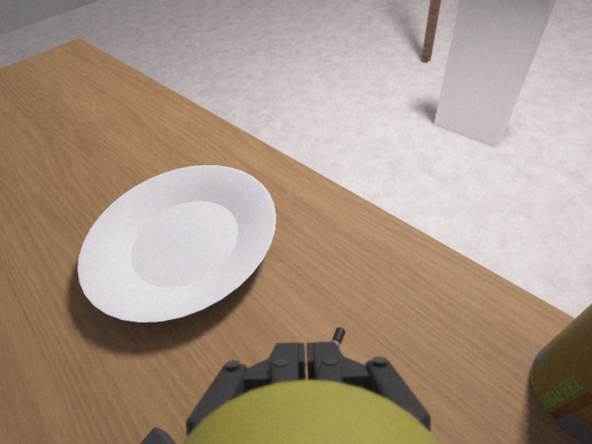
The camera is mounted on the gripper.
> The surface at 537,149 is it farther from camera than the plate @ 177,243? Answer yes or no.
Yes
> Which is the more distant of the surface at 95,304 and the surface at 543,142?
The surface at 543,142
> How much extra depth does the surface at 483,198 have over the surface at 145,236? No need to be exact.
Around 36 inches
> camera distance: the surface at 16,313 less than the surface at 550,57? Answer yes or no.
Yes
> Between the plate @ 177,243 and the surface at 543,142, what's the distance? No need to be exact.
Around 64 inches
